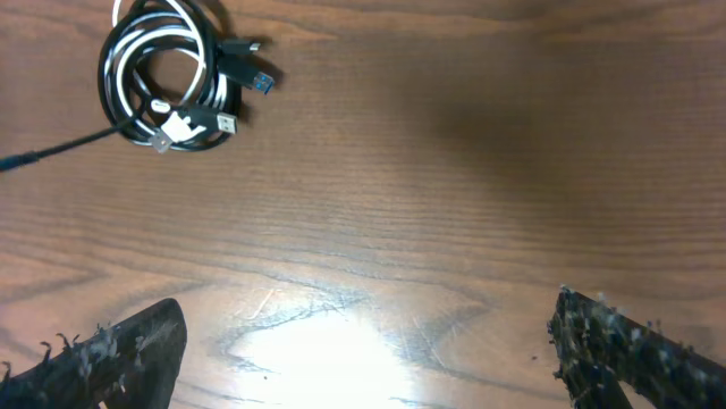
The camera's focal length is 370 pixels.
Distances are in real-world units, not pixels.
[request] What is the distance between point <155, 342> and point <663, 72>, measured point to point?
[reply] Between point <155, 342> and point <663, 72>, the distance is 30.6 cm.
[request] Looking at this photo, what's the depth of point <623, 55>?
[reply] From the viewpoint of this photo, point <623, 55> is 23.7 cm away.
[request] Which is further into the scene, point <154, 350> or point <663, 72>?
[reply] Of point <154, 350> and point <663, 72>, the more remote from the camera is point <663, 72>.
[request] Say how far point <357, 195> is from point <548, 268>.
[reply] Point <357, 195> and point <548, 268> sit about 13.2 cm from each other.
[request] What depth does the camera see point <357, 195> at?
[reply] The distance from the camera to point <357, 195> is 25.2 cm.
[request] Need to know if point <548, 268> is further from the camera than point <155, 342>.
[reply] Yep
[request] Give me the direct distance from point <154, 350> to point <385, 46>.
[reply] The distance from point <154, 350> to point <385, 46> is 23.2 cm.
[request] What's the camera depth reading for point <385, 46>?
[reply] The distance between the camera and point <385, 46> comes out to 25.5 cm.
